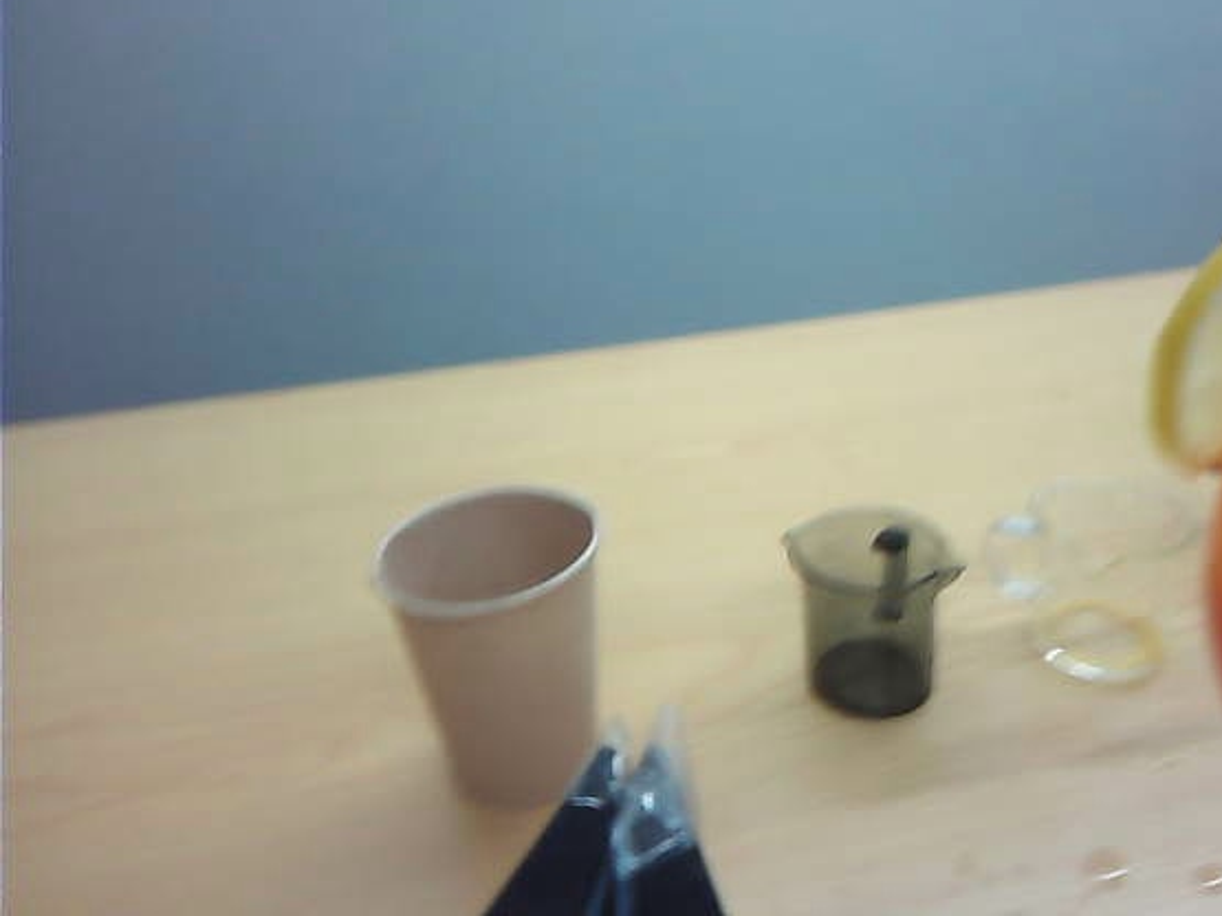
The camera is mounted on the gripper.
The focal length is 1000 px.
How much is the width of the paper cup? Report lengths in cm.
6.0 cm
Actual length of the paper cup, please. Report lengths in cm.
10.6 cm.
